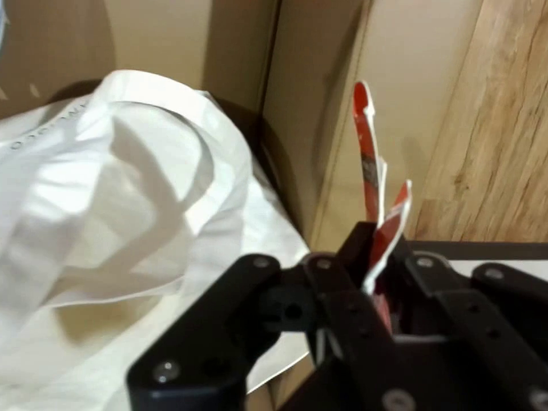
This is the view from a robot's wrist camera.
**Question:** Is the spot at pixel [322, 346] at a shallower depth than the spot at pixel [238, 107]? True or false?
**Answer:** true

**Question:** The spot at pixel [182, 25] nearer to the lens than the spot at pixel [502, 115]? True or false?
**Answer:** true

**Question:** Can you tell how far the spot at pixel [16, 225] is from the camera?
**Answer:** 24.0 centimetres

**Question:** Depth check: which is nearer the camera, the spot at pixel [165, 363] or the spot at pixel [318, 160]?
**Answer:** the spot at pixel [165, 363]

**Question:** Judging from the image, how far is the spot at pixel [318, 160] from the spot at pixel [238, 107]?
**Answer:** 22.0 centimetres

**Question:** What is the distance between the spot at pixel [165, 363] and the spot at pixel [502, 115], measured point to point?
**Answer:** 135.4 centimetres

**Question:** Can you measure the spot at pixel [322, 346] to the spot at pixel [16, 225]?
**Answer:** 20.6 centimetres

